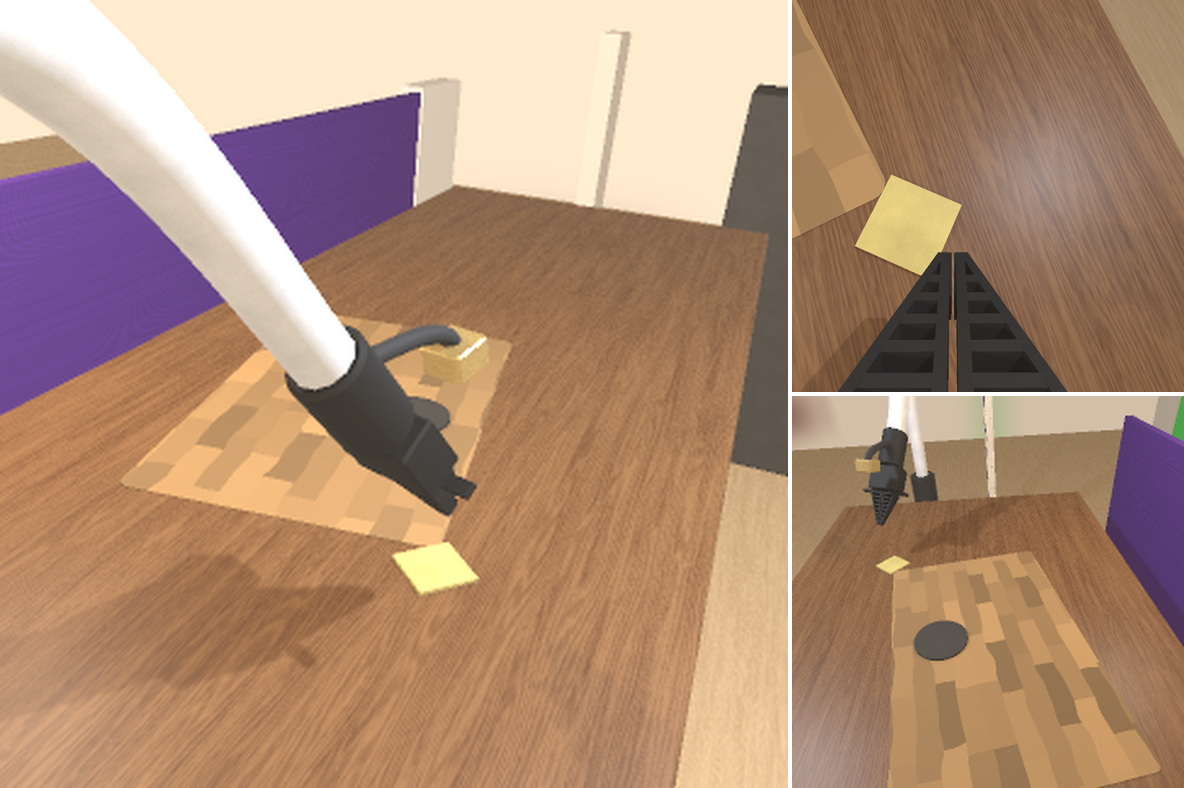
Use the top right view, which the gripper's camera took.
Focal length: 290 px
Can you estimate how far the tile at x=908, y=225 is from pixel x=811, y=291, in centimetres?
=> 7.7 centimetres
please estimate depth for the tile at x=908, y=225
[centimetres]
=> 19.5 centimetres
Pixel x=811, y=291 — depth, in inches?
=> 7.0 inches
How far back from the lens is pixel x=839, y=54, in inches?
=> 8.7 inches
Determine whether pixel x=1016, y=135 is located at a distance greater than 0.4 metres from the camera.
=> No
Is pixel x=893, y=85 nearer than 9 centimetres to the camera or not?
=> No
